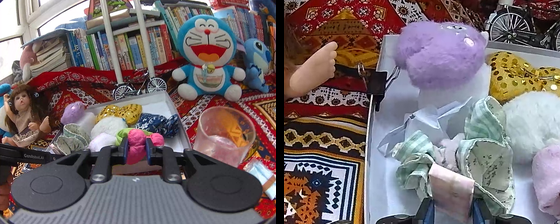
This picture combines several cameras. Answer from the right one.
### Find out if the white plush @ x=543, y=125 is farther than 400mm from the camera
no

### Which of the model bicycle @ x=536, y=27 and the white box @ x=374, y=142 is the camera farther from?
model bicycle

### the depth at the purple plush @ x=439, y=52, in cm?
19.3

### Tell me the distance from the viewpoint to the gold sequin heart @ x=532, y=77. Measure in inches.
10.3

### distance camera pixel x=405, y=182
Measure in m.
0.172

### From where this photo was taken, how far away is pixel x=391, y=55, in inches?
11.5

